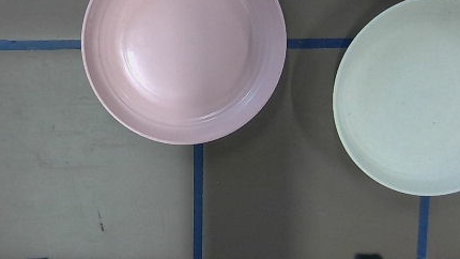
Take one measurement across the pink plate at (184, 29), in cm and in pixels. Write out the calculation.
Actual size ~ 20.4 cm
Opposite edges: (81, 41), (285, 41)
Size in the image = 285 - 81 = 204 px
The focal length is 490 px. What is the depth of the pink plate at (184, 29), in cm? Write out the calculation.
Distance from the camera = focal length * actual size / size in the image = 490 * 20.4 / 204 = 49.0 cm
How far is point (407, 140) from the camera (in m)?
0.512
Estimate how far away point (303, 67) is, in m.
0.512
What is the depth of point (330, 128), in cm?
51.9
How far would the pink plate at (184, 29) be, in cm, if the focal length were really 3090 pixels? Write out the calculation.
Distance from the camera = focal length * actual size / size in the image = 3090 * 20.4 / 204 = 309.0 cm
